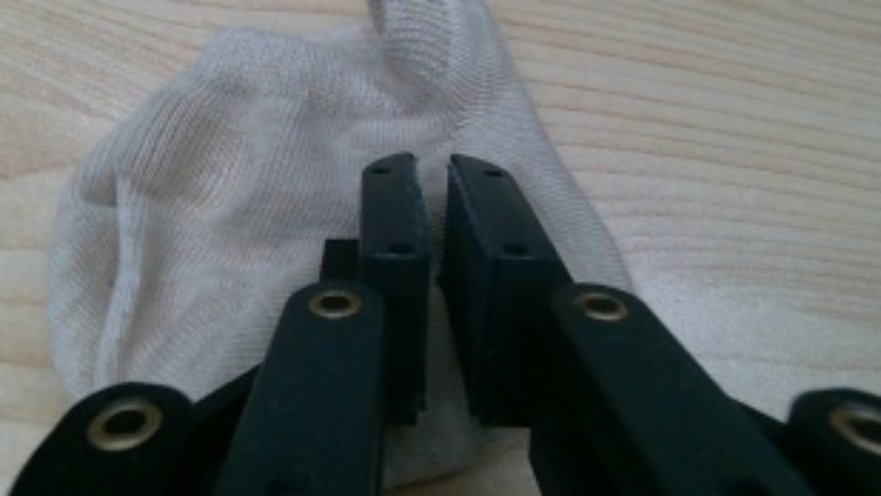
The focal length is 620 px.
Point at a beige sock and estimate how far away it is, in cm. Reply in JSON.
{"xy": [212, 195], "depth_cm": 10.2}
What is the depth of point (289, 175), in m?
0.103
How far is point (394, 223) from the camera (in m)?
0.082
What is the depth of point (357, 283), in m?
0.075
